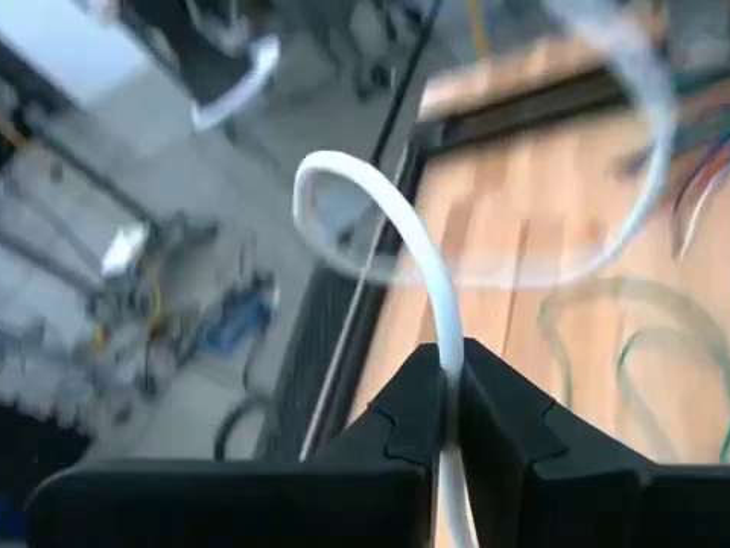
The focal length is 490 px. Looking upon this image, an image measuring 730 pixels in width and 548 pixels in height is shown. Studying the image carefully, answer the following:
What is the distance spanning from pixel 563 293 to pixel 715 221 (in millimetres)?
124

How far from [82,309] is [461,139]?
295.5 cm

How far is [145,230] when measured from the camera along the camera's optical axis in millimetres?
2705

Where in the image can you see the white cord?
[444,305]

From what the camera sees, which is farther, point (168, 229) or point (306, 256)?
point (168, 229)

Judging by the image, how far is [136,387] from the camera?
86.09 inches

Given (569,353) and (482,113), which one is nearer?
(569,353)

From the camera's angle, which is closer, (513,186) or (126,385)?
(513,186)

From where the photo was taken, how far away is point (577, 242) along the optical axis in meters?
0.413

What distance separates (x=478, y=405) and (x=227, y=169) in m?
3.200

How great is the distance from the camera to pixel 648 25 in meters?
0.519

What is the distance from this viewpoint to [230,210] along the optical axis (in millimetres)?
2722

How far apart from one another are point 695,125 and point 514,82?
25.1cm

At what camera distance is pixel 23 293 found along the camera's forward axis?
329.7 cm

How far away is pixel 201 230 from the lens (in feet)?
8.762

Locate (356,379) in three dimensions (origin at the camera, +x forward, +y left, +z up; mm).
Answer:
(465, 7, -99)

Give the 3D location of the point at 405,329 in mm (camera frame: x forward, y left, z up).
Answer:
(473, -40, -53)

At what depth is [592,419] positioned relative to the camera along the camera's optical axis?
32.3 cm
